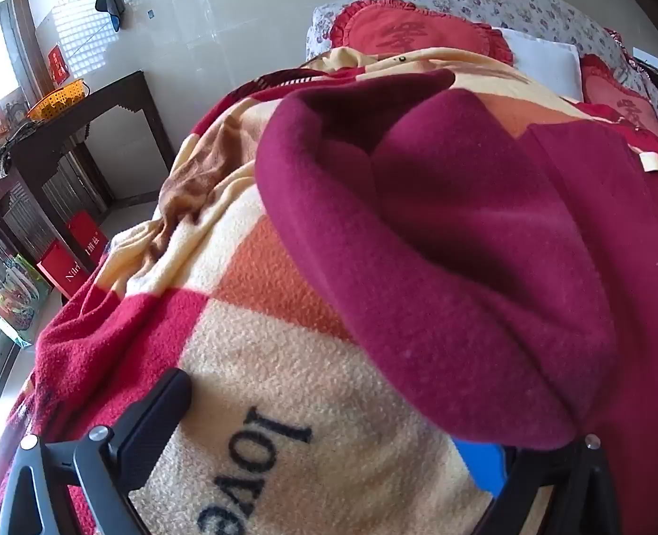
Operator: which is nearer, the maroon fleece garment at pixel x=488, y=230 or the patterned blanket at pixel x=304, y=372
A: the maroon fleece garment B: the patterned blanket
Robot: A
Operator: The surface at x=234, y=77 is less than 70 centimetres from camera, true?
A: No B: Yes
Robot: A
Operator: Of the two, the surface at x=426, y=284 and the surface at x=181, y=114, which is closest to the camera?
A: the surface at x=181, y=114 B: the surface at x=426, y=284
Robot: B
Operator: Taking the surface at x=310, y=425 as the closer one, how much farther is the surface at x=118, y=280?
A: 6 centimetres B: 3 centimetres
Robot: A
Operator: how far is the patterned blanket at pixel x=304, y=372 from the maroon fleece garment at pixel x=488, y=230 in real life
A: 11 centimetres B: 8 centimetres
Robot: B
